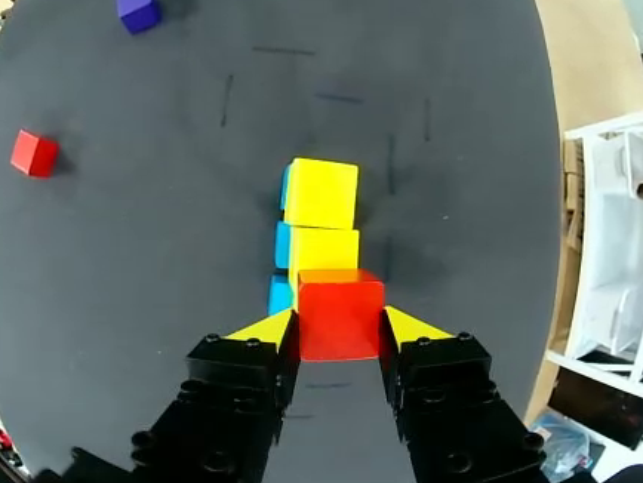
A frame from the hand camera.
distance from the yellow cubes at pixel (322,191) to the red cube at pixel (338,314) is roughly six centimetres
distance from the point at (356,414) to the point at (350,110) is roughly twenty-six centimetres
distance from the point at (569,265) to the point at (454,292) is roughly one hundred thirty-six centimetres
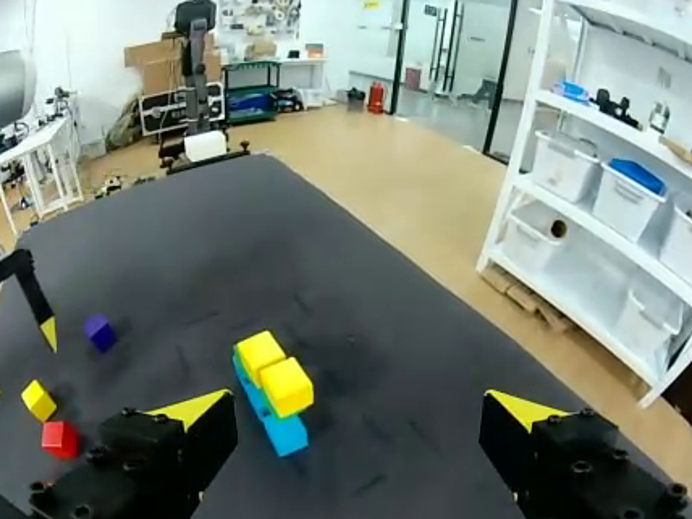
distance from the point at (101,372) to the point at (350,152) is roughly two hundred eighty centimetres
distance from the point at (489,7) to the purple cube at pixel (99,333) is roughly three hundred seventy-three centimetres
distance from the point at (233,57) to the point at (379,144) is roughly two hundred fifteen centimetres
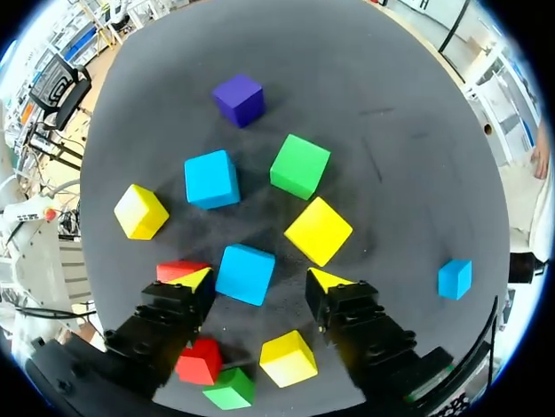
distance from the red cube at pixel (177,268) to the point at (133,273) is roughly eight centimetres
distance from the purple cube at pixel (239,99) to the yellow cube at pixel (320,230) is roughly eleven centimetres
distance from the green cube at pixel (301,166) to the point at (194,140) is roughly ten centimetres
